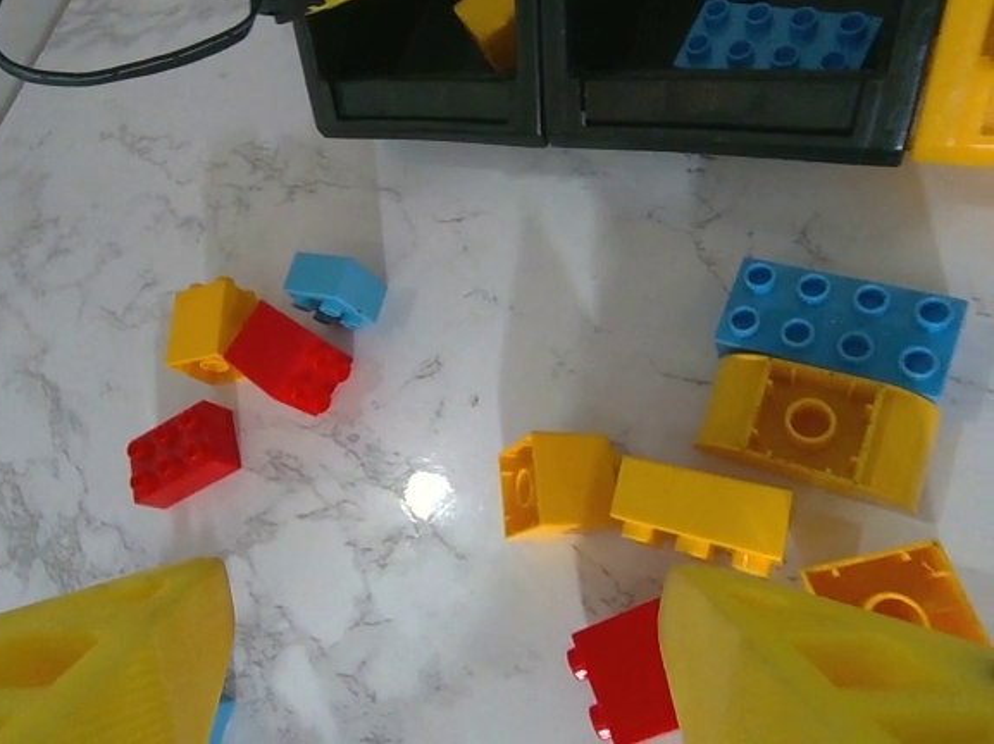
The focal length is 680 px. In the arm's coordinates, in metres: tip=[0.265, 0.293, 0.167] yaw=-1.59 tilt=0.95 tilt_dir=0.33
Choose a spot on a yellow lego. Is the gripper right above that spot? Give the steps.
Yellow lego: at (850, 434)
Where the gripper would land: (632, 627)
Error right in the picture ≈ 0.067 m
Error up in the picture ≈ 0.051 m
Picture right, in the arm's axes = (cos(yaw), sin(yaw)) = (cos(-1.59), sin(-1.59)) = (-0.019, -1.000)
Picture up, in the arm's axes = (-sin(yaw), cos(yaw)) = (1.000, -0.019)
Move = error right * picture right + error up * picture up = 0.067 * (-0.019, -1.000) + 0.051 * (1.000, -0.019) = (0.050, -0.068) m
New position = tip + move = (0.265, 0.293) + (0.050, -0.068) = (0.315, 0.225) m
Length of the move = sqrt(0.050^2 + (-0.068)^2) = 0.084 m
Lined up (within 0.02 m)? 0.084 >= 0.02, so no
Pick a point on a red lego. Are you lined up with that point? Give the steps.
Red lego: at (192, 450)
Where the gripper would land: (632, 627)
Error right in the picture ≈ -0.185 m
Error up in the picture ≈ 0.075 m
Picture right, in the arm's axes = (cos(yaw), sin(yaw)) = (cos(-1.59), sin(-1.59)) = (-0.019, -1.000)
Picture up, in the arm's axes = (-sin(yaw), cos(yaw)) = (1.000, -0.019)
Move = error right * picture right + error up * picture up = -0.185 * (-0.019, -1.000) + 0.075 * (1.000, -0.019) = (0.079, 0.184) m
New position = tip + move = (0.265, 0.293) + (0.079, 0.184) = (0.344, 0.477) m
Length of the move = sqrt(0.079^2 + 0.184^2) = 0.200 m
Lined up (within 0.02 m)? 0.200 >= 0.02, so no
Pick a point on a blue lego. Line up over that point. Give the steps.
Blue lego: at (865, 329)
Where the gripper would land: (632, 627)
Error right in the picture ≈ 0.077 m
Error up in the picture ≈ 0.082 m
Picture right, in the arm's axes = (cos(yaw), sin(yaw)) = (cos(-1.59), sin(-1.59)) = (-0.019, -1.000)
Picture up, in the arm's axes = (-sin(yaw), cos(yaw)) = (1.000, -0.019)
Move = error right * picture right + error up * picture up = 0.077 * (-0.019, -1.000) + 0.082 * (1.000, -0.019) = (0.081, -0.079) m
New position = tip + move = (0.265, 0.293) + (0.081, -0.079) = (0.346, 0.214) m
Length of the move = sqrt(0.081^2 + (-0.079)^2) = 0.113 m
Lined up before moving (within 0.02 m)? 0.113 >= 0.02, so no
